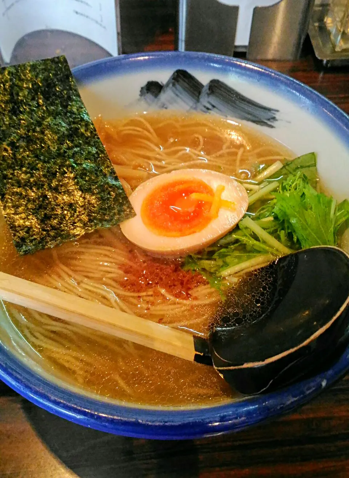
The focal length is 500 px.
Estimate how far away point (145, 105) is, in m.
0.263
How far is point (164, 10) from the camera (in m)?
0.316
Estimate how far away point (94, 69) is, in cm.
24.1
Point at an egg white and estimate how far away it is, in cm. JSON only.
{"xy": [195, 238], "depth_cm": 20.5}
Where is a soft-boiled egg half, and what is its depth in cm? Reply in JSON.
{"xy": [184, 211], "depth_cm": 21.5}
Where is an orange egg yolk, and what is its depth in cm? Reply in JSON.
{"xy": [177, 208], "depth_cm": 21.7}
